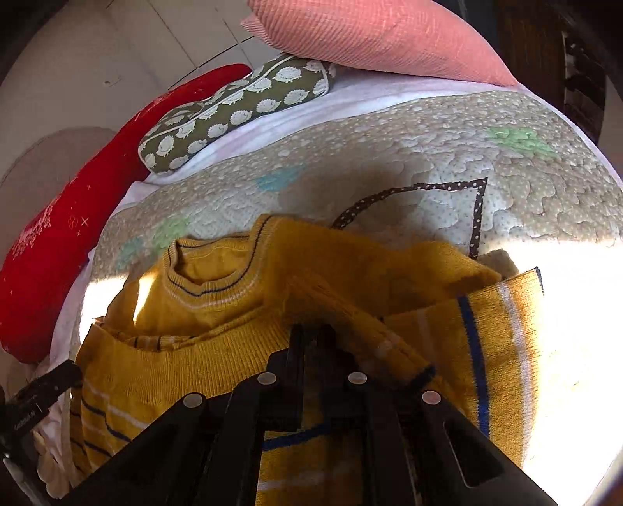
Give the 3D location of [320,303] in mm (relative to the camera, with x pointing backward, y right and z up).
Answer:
(-116, 6, -17)

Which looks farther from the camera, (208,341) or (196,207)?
(196,207)

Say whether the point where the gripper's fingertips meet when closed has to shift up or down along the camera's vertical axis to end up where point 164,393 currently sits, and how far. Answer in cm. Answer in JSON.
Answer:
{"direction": "down", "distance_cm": 4.5}

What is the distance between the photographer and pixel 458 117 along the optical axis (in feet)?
0.594

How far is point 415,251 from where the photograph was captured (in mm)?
118

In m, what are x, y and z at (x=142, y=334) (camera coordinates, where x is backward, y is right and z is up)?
(-0.188, -0.161, -0.065)

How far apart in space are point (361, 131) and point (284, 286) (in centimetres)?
19.5

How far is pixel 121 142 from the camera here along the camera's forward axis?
445 mm

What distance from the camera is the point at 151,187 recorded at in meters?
0.398

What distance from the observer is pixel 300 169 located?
8.59 inches

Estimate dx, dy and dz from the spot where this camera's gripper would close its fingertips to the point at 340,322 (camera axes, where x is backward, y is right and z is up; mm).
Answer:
(21, 14, 12)

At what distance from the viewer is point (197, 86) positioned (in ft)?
2.006

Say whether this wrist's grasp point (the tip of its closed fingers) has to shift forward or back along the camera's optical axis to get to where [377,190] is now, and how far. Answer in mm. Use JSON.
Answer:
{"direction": "forward", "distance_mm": 35}

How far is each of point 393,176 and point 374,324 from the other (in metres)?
0.119

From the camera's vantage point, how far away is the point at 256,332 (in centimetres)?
13.0

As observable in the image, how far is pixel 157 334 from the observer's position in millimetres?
184

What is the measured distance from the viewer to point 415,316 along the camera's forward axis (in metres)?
0.097

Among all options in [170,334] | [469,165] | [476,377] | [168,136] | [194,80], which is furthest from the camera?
[194,80]

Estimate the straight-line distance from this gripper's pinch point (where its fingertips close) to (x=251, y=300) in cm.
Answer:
4.6

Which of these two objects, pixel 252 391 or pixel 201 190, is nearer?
pixel 252 391

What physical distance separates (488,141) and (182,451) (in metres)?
0.276

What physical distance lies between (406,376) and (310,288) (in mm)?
63

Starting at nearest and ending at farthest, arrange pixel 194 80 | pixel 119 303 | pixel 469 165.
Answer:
pixel 469 165 → pixel 119 303 → pixel 194 80

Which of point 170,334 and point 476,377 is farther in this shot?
point 170,334

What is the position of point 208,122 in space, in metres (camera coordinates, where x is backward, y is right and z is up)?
(-0.344, -0.176, 0.261)

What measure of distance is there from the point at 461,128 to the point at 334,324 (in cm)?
22.4

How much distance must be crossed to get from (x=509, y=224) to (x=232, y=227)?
0.224 metres
